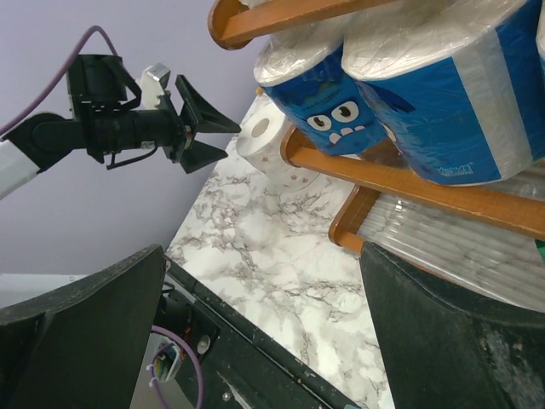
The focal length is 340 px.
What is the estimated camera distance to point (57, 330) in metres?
0.076

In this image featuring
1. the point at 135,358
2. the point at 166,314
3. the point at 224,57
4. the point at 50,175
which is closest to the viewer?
the point at 135,358

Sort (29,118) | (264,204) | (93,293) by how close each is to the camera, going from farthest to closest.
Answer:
1. (264,204)
2. (29,118)
3. (93,293)

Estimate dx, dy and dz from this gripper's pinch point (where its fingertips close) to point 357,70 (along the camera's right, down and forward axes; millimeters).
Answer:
(52, -96, 37)

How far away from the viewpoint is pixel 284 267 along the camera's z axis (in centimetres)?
51.9

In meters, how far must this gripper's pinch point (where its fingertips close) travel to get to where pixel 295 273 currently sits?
0.360

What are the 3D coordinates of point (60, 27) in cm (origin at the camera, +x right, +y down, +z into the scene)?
(-43.1, -35.8, 66.2)

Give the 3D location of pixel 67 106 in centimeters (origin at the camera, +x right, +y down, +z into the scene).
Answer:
(-43.2, -20.9, 68.9)

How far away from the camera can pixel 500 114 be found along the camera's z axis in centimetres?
16.9

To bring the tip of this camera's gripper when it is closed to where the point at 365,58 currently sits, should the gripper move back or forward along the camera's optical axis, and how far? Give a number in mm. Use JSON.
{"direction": "forward", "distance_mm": 35}

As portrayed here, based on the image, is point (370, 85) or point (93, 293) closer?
point (93, 293)

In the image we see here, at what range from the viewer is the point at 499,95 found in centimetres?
16.1

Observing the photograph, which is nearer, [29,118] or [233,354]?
[29,118]

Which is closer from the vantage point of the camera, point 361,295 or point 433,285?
point 433,285

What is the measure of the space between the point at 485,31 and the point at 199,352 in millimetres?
557

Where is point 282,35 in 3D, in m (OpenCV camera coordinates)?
(0.006, -0.134, 0.261)

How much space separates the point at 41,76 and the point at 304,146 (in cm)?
60.9

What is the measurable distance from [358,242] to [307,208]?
0.481ft

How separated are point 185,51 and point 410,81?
78.9cm

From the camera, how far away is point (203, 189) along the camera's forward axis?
839mm

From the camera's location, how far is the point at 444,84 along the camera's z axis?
0.160 m

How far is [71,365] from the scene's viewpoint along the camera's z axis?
0.266ft

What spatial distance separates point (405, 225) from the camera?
16.28 inches

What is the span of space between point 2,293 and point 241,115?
0.685 m

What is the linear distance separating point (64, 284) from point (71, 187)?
0.324 meters

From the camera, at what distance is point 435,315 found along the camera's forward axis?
0.253ft

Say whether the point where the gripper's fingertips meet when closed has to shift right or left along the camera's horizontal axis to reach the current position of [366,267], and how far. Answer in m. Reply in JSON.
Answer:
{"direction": "right", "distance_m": 0.044}
